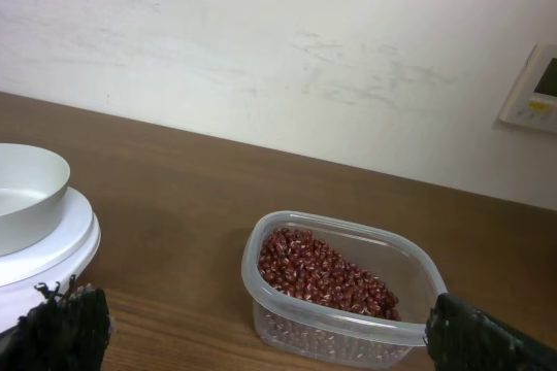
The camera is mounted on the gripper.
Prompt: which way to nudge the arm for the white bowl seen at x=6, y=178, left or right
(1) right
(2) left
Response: (2)

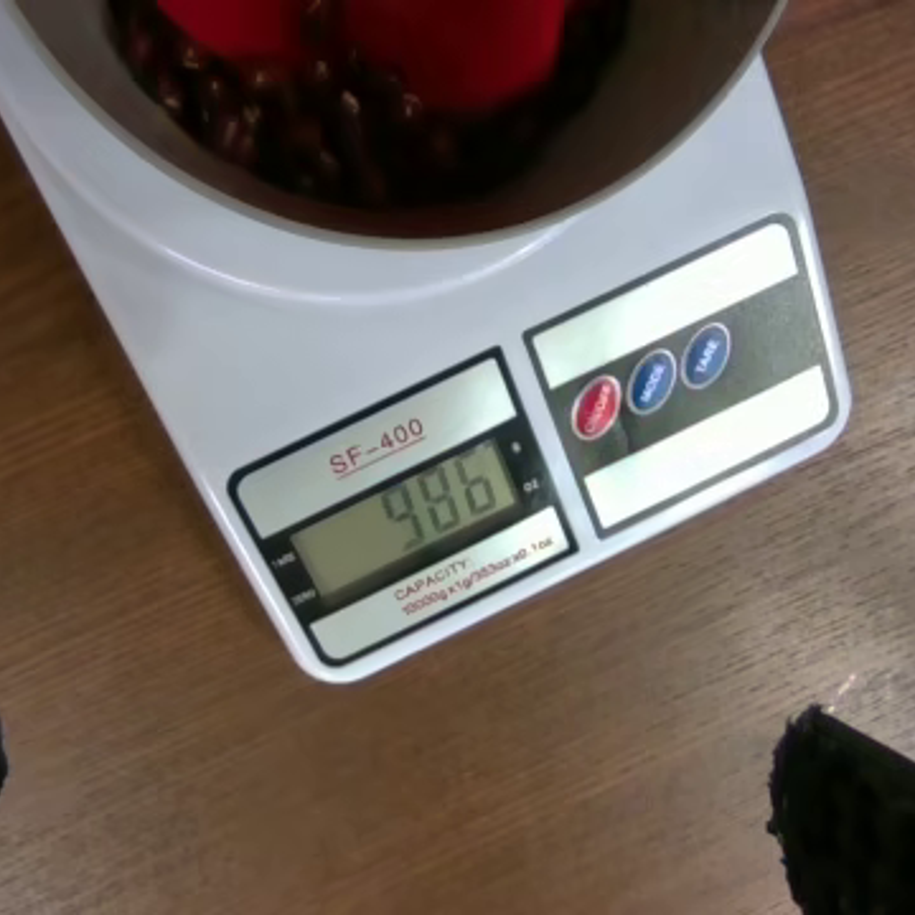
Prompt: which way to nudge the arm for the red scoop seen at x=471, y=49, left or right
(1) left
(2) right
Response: (2)

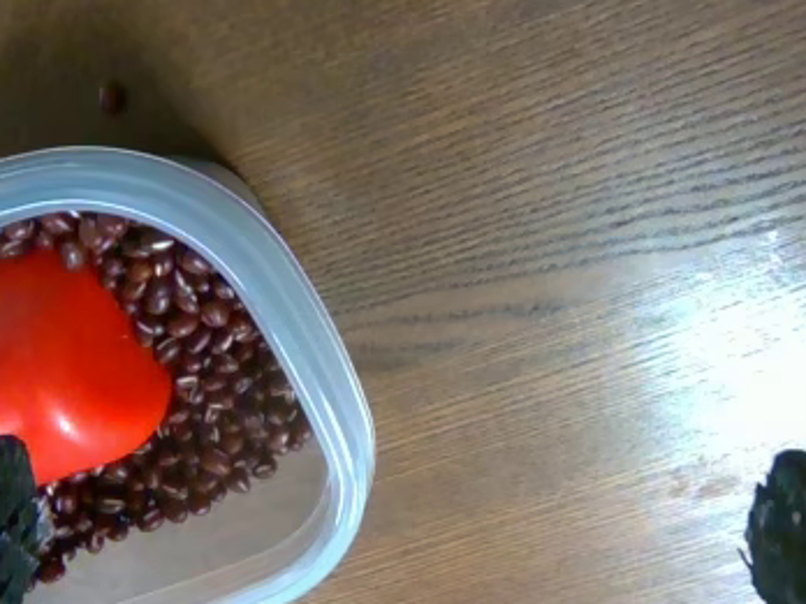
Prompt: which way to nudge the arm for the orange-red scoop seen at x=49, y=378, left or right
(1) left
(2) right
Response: (1)

